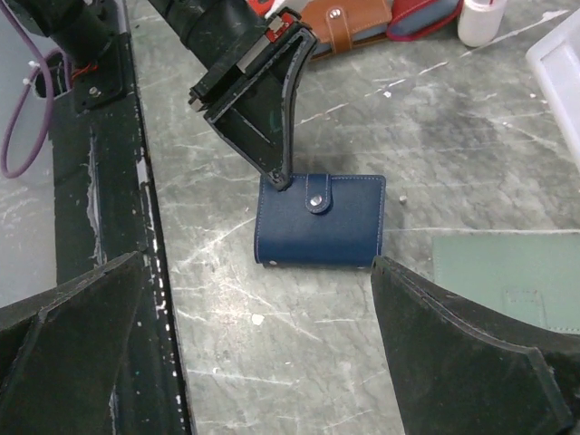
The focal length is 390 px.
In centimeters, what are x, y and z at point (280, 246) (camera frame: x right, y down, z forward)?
(-0.8, 2.4, 32.4)

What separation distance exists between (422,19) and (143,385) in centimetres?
42.1

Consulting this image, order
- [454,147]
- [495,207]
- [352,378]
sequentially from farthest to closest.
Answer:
[454,147] → [495,207] → [352,378]

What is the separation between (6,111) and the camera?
52.4 cm

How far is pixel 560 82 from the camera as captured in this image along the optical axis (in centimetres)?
30.9

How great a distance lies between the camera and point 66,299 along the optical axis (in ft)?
0.31

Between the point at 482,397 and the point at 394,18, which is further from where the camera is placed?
the point at 394,18

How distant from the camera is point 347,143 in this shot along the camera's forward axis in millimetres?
376

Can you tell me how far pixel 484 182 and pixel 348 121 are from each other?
13.3cm

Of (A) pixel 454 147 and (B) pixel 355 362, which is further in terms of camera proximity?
(A) pixel 454 147

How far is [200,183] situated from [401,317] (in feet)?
1.04

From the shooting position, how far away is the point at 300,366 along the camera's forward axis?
312 millimetres

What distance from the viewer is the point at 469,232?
320 millimetres

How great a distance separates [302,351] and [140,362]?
0.15m

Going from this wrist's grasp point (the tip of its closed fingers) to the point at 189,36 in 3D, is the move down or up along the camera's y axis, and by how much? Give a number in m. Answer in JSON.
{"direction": "up", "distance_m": 0.152}

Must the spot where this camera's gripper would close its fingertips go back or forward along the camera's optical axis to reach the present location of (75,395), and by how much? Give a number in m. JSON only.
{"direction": "back", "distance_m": 0.051}

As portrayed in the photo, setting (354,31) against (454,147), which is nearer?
(454,147)

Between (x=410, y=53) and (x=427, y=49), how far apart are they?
16 mm

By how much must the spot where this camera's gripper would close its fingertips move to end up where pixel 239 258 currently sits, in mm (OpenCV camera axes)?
(-33, 20, 210)

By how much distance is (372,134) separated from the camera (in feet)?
1.23

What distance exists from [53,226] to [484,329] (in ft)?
1.50

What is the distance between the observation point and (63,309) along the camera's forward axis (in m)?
0.09

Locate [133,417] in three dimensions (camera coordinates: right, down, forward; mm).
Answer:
(-133, 170, 326)

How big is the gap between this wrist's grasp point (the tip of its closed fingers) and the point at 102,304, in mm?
55

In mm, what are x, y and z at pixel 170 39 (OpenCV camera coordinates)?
(-154, -230, 496)

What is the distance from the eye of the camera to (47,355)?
8.5 centimetres

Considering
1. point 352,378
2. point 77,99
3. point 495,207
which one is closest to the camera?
point 352,378
